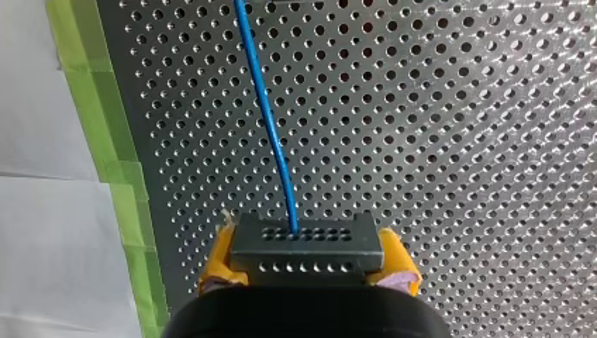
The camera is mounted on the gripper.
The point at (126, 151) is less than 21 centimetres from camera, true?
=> No.
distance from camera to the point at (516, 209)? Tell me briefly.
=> About 41.4 centimetres.
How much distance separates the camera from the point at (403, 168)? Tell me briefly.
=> 40.8 centimetres or so.
